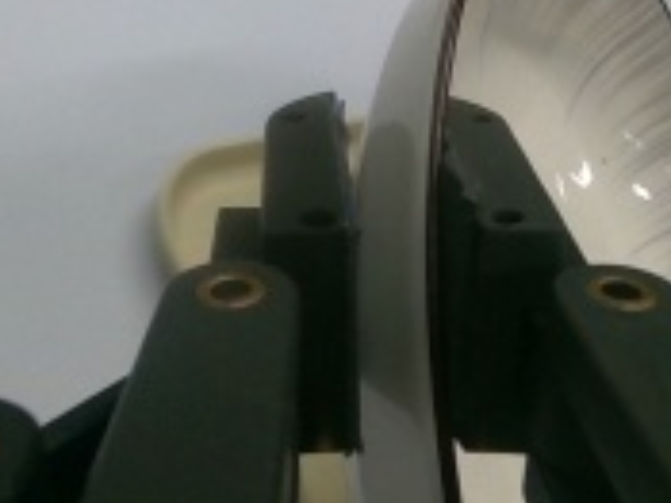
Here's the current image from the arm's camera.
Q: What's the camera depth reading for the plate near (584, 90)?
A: 195 mm
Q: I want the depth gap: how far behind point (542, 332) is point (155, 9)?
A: 238 mm
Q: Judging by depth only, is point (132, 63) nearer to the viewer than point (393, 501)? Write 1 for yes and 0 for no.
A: 0
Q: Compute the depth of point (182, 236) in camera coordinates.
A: 262 mm
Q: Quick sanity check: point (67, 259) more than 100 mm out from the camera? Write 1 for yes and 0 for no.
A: 1
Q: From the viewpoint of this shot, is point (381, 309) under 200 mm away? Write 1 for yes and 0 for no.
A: 1
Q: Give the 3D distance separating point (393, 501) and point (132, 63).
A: 242 mm
